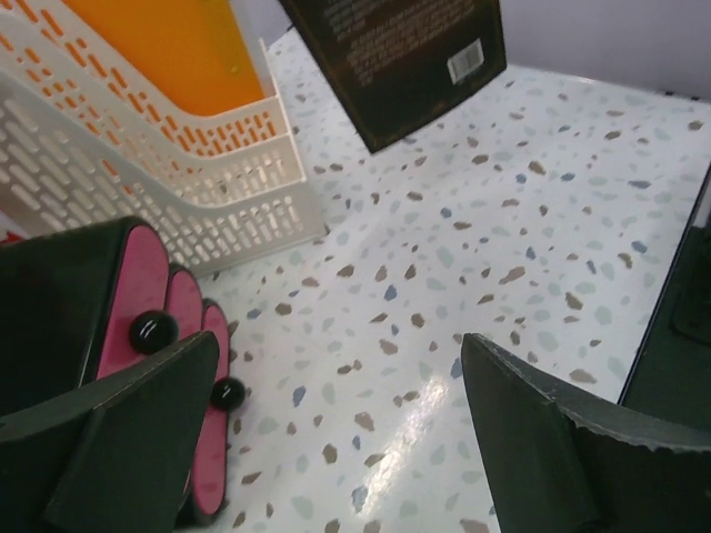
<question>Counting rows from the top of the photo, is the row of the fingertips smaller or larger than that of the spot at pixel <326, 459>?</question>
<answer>smaller</answer>
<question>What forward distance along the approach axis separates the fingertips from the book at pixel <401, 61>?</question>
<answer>about 27.3 cm</answer>
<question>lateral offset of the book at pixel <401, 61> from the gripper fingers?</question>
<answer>4.1 cm to the right</answer>
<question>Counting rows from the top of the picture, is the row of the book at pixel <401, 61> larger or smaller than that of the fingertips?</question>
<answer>smaller</answer>
